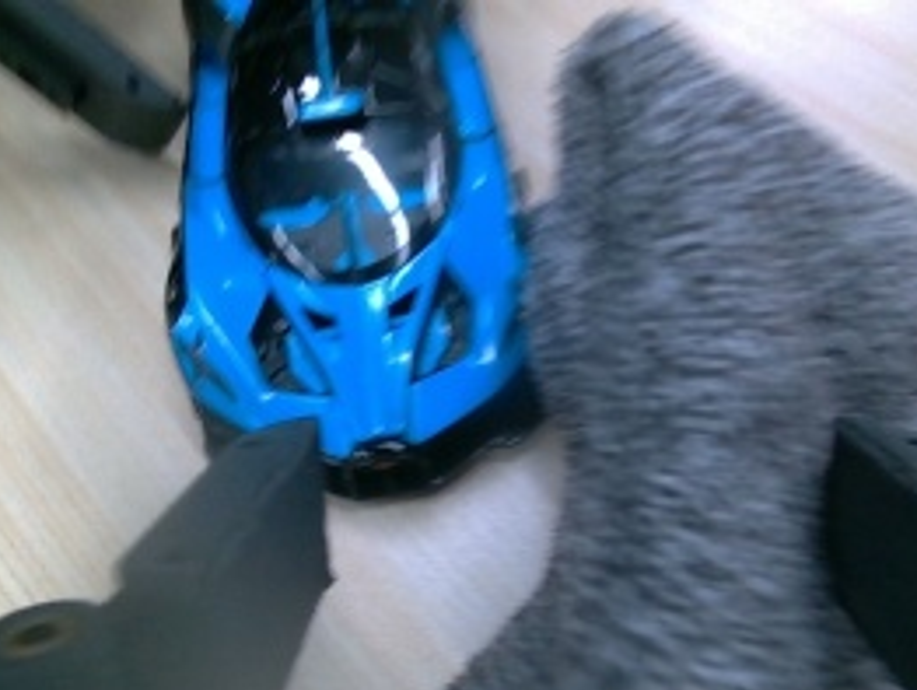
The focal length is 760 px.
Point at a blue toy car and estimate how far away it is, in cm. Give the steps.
Location: (344, 278)
Edges: (176, 248), (519, 248)
Size in the image = 519 - 176 = 343 px
Physical size ≈ 6.2 cm
Depth = focal length · physical size / size in the image = 760 · 6.2 / 343 = 13.7 cm
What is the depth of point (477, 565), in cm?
13.1
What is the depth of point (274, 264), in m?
0.14
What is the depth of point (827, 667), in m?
0.09
